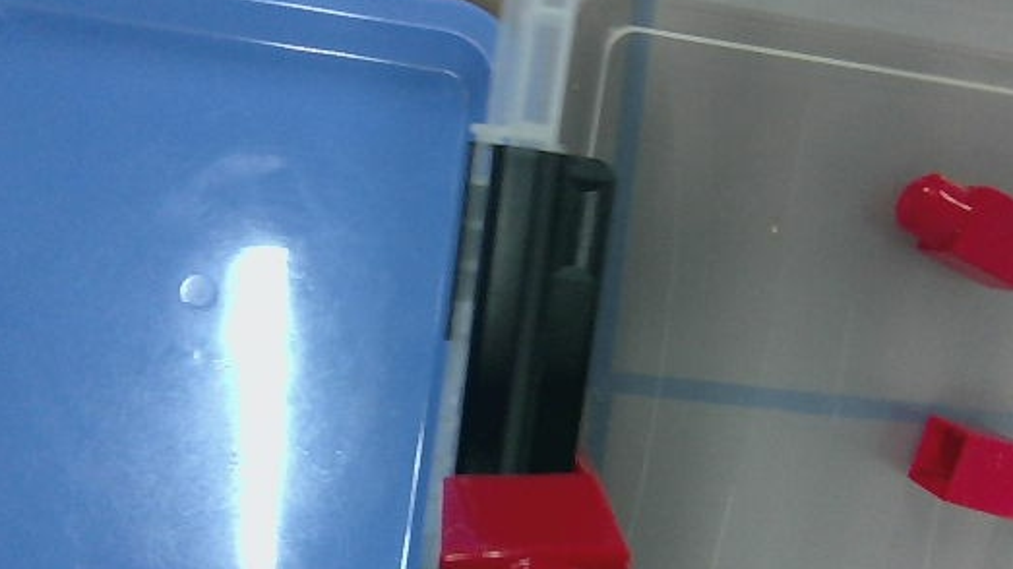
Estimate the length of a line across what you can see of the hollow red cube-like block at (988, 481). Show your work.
True size ~ 3.2 cm
Endpoints: (980, 509), (1003, 437)
Size in the image = sqrt((1003 - 980)**2 + (509 - 437)**2) = 76 px
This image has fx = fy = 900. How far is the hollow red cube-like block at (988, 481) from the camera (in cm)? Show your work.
Distance from the camera = focal length * true size / size in the image = 900 * 3.2 / 76 = 37.9 cm
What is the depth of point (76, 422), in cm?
40.7
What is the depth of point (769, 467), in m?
0.409
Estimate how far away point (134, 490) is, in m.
0.411
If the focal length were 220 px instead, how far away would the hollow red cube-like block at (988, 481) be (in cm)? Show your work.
Distance from the camera = focal length * true size / size in the image = 220 * 3.2 / 76 = 9.3 cm
